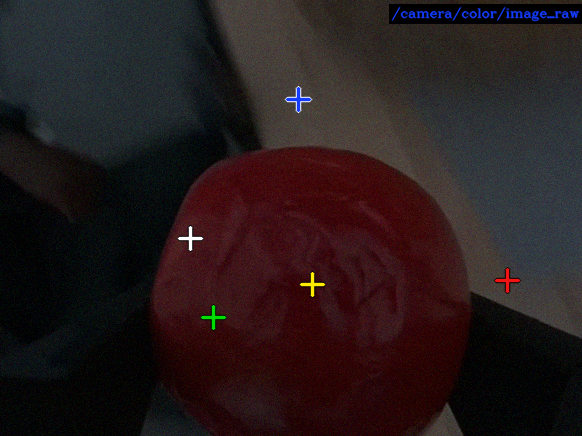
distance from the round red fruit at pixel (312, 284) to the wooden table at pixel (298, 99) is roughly 27.1 cm
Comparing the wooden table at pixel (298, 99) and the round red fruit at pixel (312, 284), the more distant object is the wooden table.
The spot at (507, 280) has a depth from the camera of 25.0 cm.
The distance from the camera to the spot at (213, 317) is 7.3 cm.
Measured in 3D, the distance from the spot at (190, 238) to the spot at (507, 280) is 23.3 cm.
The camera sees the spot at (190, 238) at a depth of 7.8 cm.
